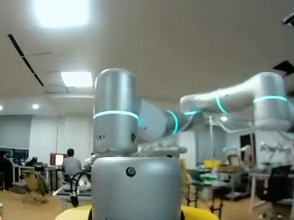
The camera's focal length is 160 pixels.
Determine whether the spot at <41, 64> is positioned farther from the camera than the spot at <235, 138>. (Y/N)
N
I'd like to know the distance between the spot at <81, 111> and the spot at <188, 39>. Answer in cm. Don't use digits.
three hundred sixty-eight centimetres
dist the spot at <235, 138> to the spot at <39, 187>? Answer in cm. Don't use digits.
five hundred eighty-six centimetres
